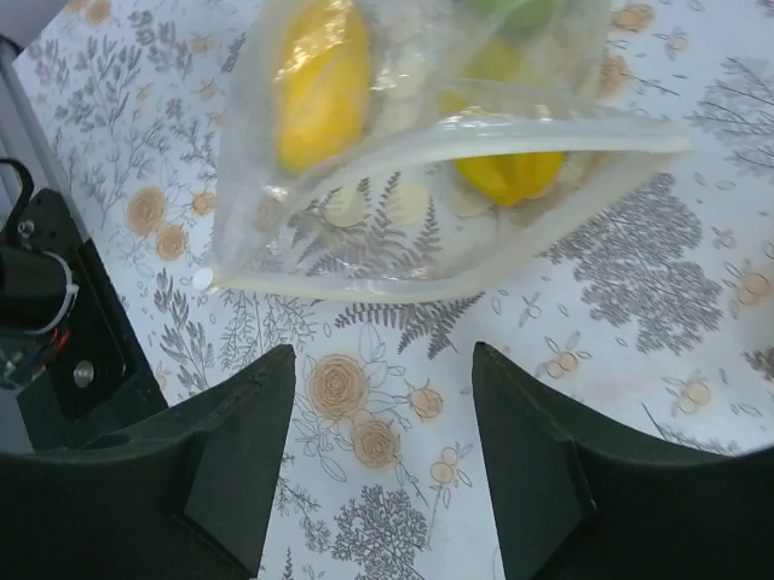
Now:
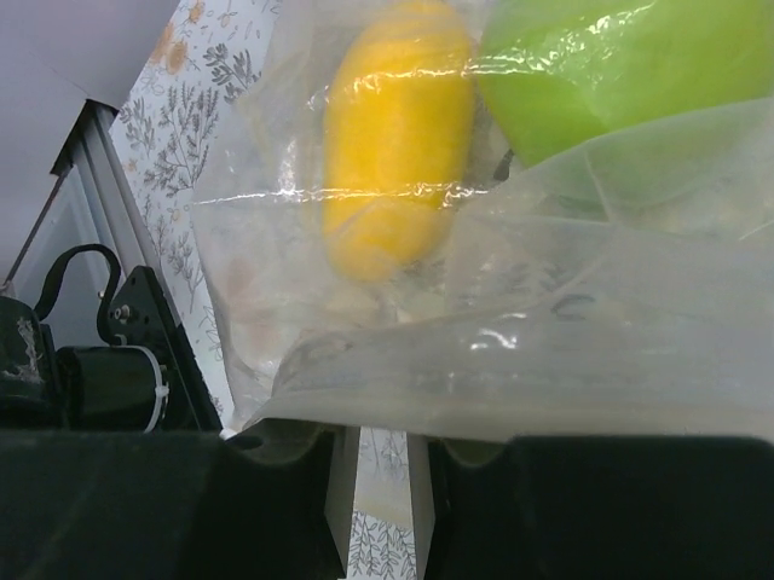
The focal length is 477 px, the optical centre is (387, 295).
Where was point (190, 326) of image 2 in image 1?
[100, 240]
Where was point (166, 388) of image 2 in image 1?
[76, 286]
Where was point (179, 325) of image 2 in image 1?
[88, 240]
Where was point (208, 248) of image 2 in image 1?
[125, 175]
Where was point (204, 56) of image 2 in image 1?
[129, 17]
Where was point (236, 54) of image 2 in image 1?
[162, 23]
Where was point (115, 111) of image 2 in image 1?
[18, 47]
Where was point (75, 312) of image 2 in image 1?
out of view
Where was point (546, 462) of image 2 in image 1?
on the gripper
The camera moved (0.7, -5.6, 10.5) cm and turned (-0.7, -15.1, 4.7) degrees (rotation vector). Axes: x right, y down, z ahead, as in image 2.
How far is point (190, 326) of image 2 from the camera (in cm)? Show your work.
Same point in image 1: (100, 240)
Lens distortion: small
With the camera's turn undone = (100, 240) rotated by (0.7, 15.1, -4.7) degrees = (247, 257)
Shift in y = 257 - 326 = -69 px
Pixels from centre = 257 - 295 = -38 px
Depth = (focal length · move down - pixels from centre · move ahead) / shift = (477 · (-5.6) - (-38) · 10.5) / (-69) = (-2671.2 - (-399)) / (-69) = -2272.2 / (-69) = 32.9 cm
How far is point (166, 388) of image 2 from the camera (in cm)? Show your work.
Same point in image 1: (76, 286)
Lens distortion: small
With the camera's turn undone = (76, 286) rotated by (0.7, 15.1, -4.7) degrees = (232, 299)
Shift in y = 299 - 388 = -89 px
Pixels from centre = 299 - 295 = 4 px
Depth = (focal length · move down - pixels from centre · move ahead) / shift = (477 · (-5.6) - 4 · 10.5) / (-89) = (-2671.2 - 42) / (-89) = -2713.2 / (-89) = 30.5 cm
